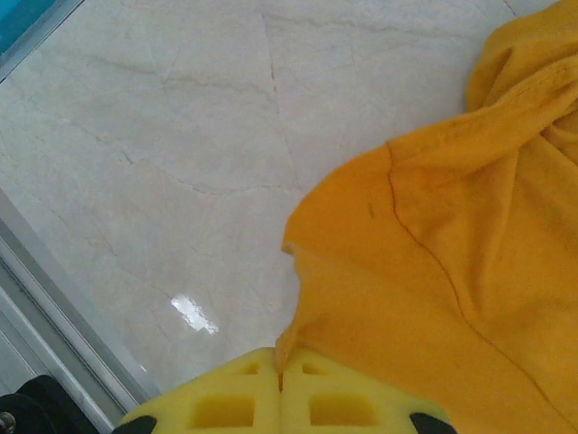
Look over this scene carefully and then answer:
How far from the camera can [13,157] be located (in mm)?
260

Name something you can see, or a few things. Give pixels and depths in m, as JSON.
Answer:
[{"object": "cloth", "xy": [470, 279], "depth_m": 0.208}]

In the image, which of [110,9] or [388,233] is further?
[110,9]

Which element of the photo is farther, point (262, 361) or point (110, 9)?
point (110, 9)

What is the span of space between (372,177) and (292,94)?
0.073 m

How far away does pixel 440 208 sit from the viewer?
0.213 metres

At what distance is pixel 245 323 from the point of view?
24.2 centimetres

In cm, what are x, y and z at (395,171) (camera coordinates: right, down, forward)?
(5.6, -2.4, 21.3)

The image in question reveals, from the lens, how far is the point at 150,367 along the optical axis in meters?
0.247

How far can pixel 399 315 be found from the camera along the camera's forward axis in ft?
0.625

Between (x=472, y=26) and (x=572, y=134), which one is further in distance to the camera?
(x=472, y=26)

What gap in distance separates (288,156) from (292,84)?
44mm

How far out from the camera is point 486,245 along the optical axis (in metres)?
0.206

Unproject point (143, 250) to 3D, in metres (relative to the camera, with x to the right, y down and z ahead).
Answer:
(-0.090, 0.021, 0.250)

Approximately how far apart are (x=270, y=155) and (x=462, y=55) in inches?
4.93

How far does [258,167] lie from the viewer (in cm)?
24.4

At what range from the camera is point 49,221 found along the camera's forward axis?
0.257 meters

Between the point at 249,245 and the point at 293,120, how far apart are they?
7.9 centimetres
